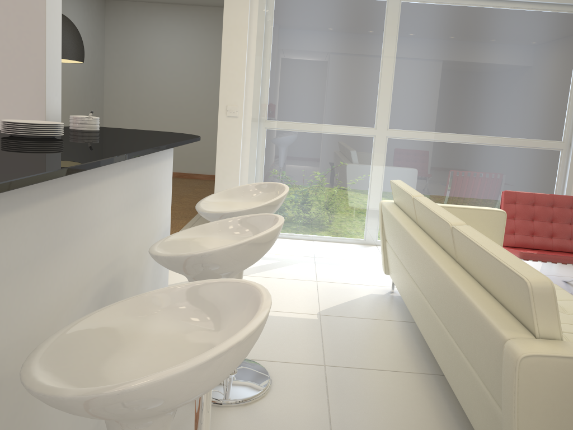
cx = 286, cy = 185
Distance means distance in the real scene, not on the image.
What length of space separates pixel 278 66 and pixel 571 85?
305cm

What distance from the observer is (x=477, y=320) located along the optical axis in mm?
1755

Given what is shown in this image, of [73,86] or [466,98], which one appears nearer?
[466,98]

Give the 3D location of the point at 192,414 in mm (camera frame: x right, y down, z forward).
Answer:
(-421, 1025, 2225)

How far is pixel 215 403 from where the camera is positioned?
2298 millimetres

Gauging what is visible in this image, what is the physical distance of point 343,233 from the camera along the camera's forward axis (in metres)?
5.44

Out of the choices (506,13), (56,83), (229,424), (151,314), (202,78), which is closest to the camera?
(151,314)

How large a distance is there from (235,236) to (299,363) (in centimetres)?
126

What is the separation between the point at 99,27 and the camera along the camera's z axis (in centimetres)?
892

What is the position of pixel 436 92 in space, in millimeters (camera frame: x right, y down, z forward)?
(1571, -982, 5200)

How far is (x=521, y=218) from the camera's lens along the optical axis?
14.6ft

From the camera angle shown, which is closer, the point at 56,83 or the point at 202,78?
the point at 56,83

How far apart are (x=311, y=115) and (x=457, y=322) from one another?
352 cm

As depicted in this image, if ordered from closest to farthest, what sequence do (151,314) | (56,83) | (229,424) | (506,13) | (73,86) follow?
(151,314) → (229,424) → (56,83) → (506,13) → (73,86)

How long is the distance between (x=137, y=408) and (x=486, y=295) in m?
1.47

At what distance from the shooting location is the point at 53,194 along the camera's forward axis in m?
1.26

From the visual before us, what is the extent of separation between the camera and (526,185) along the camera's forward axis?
531 centimetres

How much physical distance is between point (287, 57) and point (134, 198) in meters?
3.63

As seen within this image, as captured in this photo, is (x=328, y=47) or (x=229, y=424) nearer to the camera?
(x=229, y=424)

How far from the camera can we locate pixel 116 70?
926cm

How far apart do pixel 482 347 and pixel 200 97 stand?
8.19 metres

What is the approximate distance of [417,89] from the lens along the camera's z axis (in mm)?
5200

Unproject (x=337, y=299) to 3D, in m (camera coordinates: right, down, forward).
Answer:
(0.38, 0.86, 3.74)
